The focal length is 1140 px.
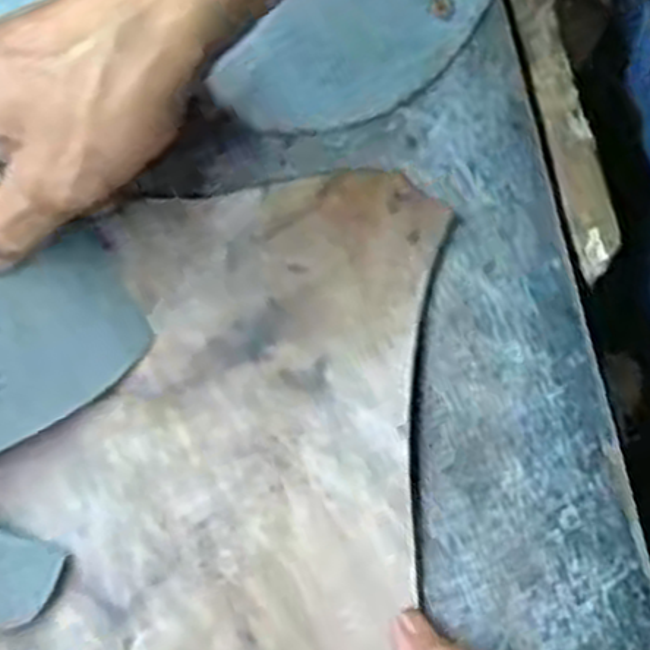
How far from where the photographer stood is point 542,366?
16.66 inches

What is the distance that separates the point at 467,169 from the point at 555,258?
49mm

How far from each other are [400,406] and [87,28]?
167 mm

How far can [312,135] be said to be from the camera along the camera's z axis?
0.454 metres

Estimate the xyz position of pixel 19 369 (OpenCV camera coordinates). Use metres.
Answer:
(-0.110, 0.016, 0.417)

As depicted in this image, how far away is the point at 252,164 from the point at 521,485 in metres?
0.161

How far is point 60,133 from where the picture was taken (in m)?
0.358

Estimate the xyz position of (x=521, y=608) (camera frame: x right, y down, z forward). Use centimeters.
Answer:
(7.1, 10.2, 40.3)

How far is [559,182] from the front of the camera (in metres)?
0.445

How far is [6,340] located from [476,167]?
187 mm

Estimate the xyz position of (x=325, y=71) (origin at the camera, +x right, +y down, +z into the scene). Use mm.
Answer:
(1, -98, 457)

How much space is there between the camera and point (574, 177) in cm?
44.5

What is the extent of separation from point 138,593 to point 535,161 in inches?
8.69

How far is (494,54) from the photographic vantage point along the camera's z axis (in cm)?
45.2

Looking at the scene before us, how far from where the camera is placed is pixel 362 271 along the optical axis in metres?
0.435

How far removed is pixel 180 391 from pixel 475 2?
0.189m

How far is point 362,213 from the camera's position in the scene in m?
0.440

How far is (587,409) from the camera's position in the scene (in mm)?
418

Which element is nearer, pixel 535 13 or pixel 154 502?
pixel 154 502

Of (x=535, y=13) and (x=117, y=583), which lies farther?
(x=535, y=13)

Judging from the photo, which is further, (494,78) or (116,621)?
(494,78)
